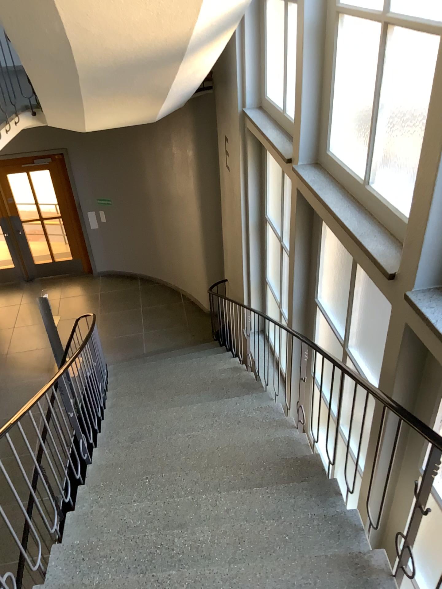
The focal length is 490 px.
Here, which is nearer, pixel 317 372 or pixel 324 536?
pixel 324 536

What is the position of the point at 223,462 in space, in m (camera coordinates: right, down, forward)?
(0.02, 1.21, 3.40)

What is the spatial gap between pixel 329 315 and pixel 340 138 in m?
1.36

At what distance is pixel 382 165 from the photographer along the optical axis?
263cm

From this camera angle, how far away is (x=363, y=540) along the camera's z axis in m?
2.44

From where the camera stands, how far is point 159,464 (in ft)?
11.2

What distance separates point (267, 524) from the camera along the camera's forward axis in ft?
8.55

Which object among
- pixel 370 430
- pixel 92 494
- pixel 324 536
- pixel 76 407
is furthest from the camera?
pixel 76 407

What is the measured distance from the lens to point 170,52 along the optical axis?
3.35 metres

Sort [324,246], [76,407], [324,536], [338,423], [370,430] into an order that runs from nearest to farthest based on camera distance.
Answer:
[370,430]
[324,536]
[338,423]
[76,407]
[324,246]

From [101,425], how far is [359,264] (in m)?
2.78

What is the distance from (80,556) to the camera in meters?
2.52

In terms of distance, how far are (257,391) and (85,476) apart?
2042 millimetres

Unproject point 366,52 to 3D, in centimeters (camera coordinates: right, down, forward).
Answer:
(90, -145, 302)

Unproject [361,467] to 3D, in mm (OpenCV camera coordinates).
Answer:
(705, 892, 2447)

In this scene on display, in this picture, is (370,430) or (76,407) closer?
(370,430)

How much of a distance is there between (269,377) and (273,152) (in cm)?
211

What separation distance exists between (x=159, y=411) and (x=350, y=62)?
10.7ft

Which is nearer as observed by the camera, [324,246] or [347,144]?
[347,144]

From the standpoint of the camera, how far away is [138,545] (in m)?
2.55

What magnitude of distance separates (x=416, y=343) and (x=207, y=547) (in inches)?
57.4

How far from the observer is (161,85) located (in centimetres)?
403

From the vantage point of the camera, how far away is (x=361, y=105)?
301 cm
